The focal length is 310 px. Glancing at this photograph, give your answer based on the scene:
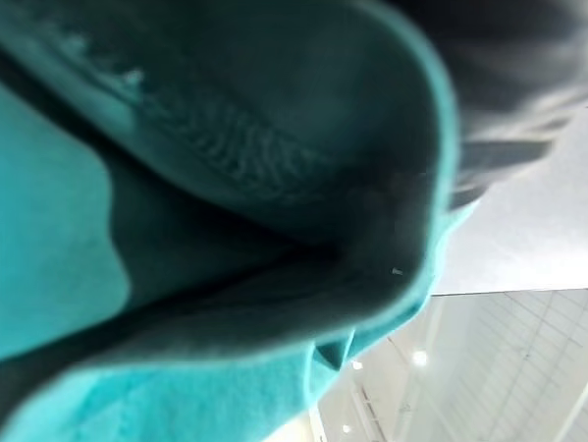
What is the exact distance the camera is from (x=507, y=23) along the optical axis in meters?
0.067

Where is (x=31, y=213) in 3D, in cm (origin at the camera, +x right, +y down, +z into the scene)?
(-5.6, -0.1, 6.8)

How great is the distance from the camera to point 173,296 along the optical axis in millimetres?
86

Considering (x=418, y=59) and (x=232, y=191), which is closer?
(x=418, y=59)

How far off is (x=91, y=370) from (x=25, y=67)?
70 millimetres

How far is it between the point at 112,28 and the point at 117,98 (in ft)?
0.047

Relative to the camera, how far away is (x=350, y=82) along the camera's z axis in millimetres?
74

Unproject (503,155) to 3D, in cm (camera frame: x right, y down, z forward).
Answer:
(6.6, -2.1, 9.6)

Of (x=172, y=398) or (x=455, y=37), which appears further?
(x=172, y=398)

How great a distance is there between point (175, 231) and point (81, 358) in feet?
0.122

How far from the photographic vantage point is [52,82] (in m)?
0.072

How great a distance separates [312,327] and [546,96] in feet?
0.289

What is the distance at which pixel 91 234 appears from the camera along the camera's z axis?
76mm

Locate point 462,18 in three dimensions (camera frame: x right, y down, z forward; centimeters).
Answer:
(3.6, -4.4, 6.7)

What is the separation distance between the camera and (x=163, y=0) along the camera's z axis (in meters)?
0.068

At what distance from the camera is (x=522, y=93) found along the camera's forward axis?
0.078 meters

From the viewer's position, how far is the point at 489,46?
70mm

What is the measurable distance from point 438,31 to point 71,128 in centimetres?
8.5

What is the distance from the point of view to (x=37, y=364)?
0.068 meters

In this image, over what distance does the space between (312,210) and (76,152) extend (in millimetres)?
61
